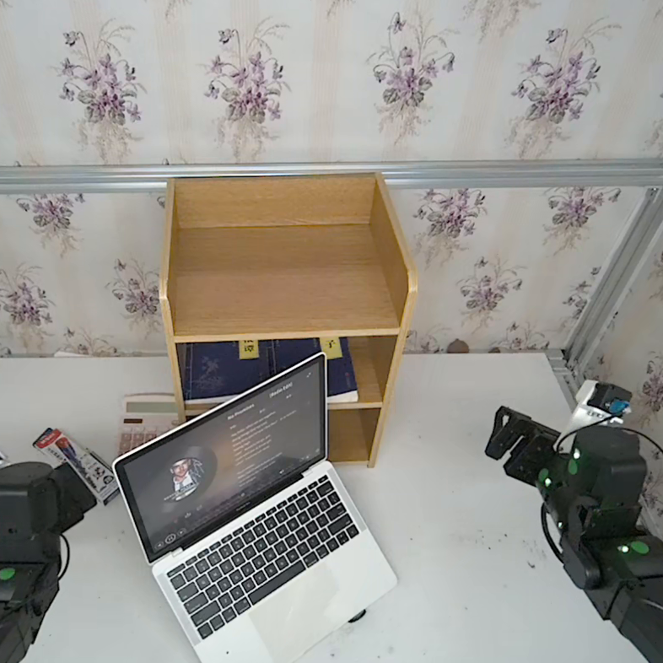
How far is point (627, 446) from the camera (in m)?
0.595
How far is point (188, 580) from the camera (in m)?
0.824
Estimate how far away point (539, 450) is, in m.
0.710
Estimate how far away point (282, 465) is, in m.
0.869
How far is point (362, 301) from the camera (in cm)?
85.3
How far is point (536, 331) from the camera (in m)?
1.253
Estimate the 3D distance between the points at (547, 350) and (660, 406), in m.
0.269
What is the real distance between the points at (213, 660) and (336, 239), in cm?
63.6
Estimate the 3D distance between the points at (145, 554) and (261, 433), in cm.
21.6
